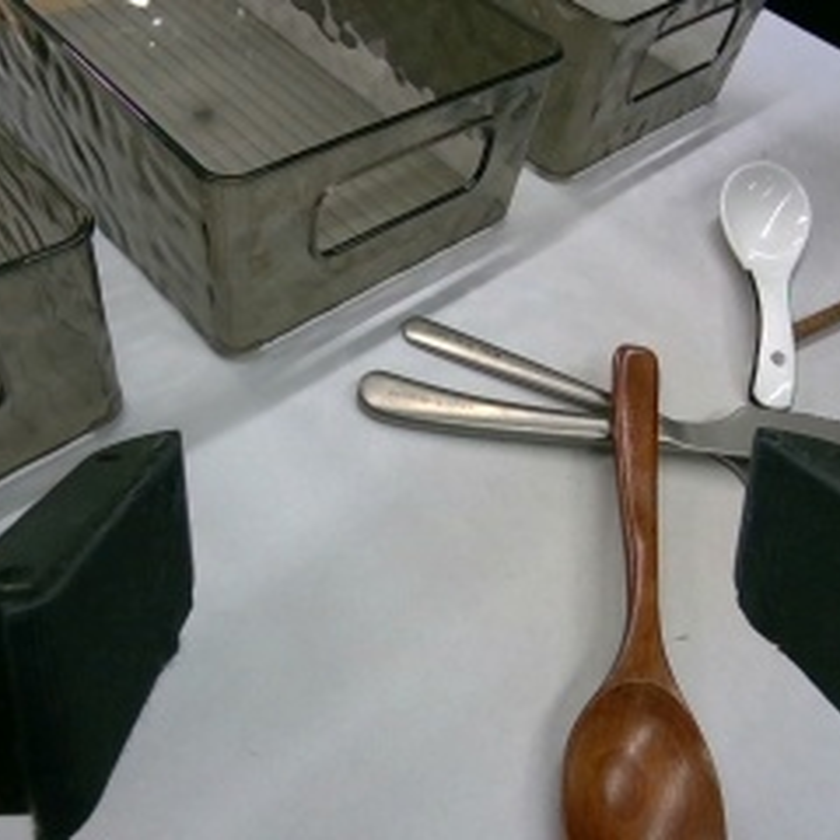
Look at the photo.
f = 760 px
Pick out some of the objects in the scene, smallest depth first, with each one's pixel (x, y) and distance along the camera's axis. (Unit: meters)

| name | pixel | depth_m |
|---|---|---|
| brown wooden spoon | [638, 764] | 0.189 |
| gray transparent plastic bin | [631, 68] | 0.329 |
| white ceramic spoon | [764, 211] | 0.346 |

